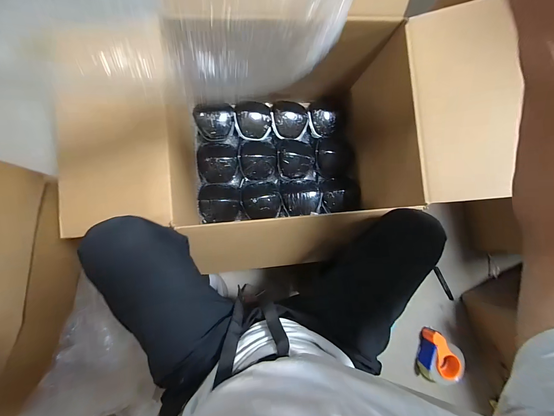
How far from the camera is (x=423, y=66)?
1.789 feet

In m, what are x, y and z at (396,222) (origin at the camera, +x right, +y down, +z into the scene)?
(0.224, 0.027, 0.486)

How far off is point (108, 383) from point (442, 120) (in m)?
1.024

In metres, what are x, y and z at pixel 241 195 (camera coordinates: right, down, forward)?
(-0.108, -0.039, 0.792)

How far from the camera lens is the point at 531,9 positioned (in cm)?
16.5

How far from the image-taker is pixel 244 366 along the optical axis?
16.90 inches

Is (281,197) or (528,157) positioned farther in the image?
(281,197)

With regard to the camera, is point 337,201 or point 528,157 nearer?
point 528,157

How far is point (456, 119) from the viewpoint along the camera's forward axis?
1.623ft

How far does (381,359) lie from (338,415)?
0.821m

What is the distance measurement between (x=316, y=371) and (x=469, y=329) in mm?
886

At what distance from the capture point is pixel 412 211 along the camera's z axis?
0.461 m

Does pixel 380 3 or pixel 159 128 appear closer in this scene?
pixel 159 128

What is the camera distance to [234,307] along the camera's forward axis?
20.92 inches

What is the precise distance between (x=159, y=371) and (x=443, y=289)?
0.929 metres

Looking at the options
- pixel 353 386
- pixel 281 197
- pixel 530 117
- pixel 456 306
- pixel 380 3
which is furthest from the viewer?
pixel 456 306

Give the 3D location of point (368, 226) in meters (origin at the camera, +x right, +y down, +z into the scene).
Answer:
(0.186, 0.037, 0.527)

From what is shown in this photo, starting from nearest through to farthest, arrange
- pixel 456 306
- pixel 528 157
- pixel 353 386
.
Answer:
pixel 528 157 < pixel 353 386 < pixel 456 306

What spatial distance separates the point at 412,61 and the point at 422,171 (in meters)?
0.247

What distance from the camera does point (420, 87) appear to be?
0.556 meters

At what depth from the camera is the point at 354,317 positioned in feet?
1.716

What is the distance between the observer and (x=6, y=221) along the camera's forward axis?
1.492ft

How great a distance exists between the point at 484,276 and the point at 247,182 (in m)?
0.923
